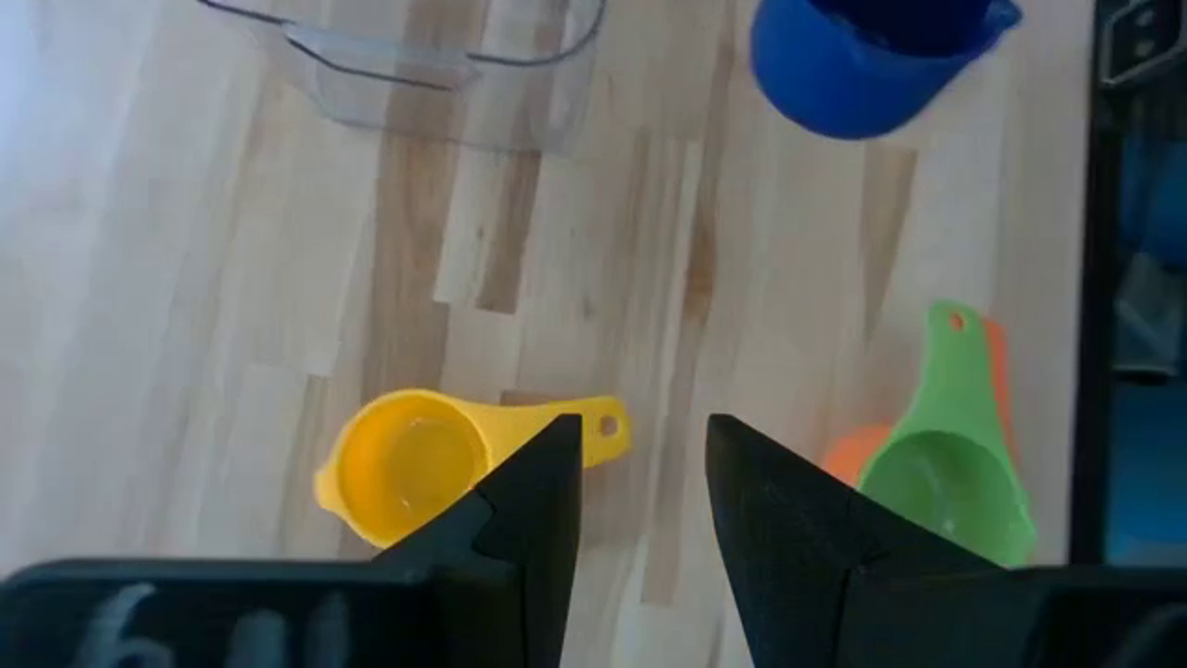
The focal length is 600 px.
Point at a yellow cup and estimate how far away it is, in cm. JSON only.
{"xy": [427, 442], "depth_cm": 30.5}
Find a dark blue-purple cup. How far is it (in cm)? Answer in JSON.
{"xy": [855, 58], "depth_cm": 17.7}
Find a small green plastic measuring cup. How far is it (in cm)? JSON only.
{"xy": [941, 475], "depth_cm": 29.9}
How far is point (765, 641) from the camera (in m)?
0.080
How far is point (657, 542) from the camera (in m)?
0.311
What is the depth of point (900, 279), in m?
0.336
